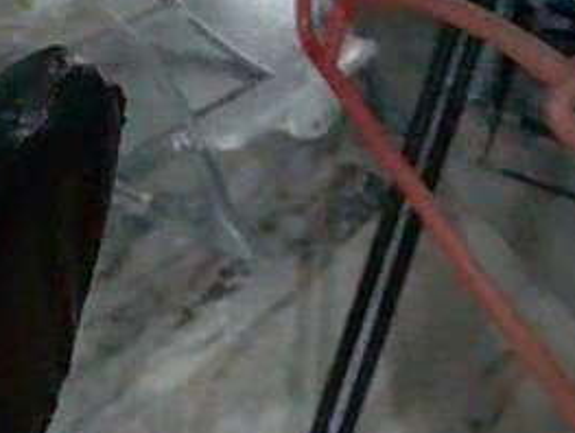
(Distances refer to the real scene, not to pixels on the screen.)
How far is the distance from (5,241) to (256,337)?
1000mm

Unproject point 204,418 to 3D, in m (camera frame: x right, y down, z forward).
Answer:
(-0.086, 0.210, 0.980)

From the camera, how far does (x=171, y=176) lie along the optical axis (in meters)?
1.239

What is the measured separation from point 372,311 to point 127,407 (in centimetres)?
30.9

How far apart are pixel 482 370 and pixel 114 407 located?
415 millimetres

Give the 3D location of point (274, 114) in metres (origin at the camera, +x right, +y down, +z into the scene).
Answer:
(-0.015, -0.125, 1.087)

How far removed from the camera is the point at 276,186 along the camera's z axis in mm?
1250

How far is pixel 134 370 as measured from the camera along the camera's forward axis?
3.327 feet

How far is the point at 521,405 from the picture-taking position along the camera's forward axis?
3.360 ft

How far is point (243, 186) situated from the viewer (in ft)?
4.079

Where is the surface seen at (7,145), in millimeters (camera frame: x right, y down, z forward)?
(-23, -6, 73)

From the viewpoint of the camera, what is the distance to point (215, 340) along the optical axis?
1053 millimetres

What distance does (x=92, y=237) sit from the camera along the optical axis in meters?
0.097

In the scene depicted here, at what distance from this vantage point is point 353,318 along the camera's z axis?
822 millimetres

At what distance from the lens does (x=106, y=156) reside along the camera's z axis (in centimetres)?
9.4

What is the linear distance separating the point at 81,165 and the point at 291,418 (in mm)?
931
